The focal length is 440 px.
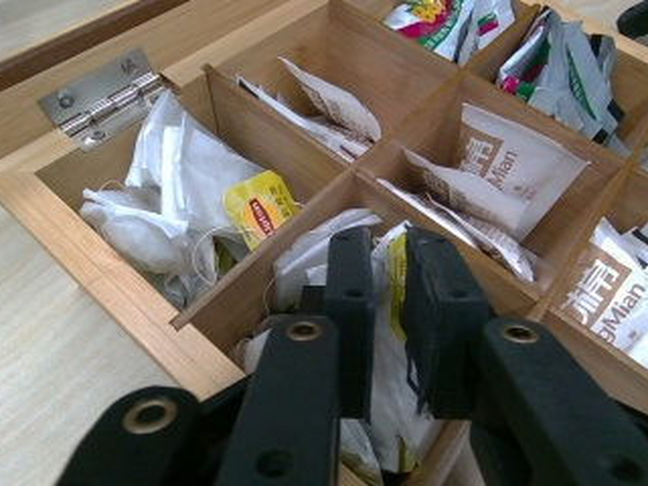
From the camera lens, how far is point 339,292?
0.080m

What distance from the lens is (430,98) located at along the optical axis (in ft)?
0.528

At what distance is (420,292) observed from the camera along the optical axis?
0.086 metres

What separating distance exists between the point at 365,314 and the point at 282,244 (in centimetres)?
5.7

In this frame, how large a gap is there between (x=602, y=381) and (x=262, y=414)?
10.6 centimetres

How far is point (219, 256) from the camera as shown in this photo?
143 millimetres

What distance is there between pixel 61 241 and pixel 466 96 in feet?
0.486

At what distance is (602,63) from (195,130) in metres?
0.170

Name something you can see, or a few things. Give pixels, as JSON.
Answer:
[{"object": "tea bag", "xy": [397, 274]}]

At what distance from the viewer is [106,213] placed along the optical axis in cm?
13.0

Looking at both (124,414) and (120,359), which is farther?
(120,359)

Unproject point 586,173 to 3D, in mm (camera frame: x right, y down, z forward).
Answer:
(98, -26, 157)

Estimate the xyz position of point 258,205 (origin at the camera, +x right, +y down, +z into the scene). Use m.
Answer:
(-0.022, -0.013, 0.150)

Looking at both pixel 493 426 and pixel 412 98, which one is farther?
pixel 412 98

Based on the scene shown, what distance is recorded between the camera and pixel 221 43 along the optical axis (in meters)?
0.174

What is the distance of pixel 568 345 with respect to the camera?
0.403 feet

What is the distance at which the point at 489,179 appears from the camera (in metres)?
0.177
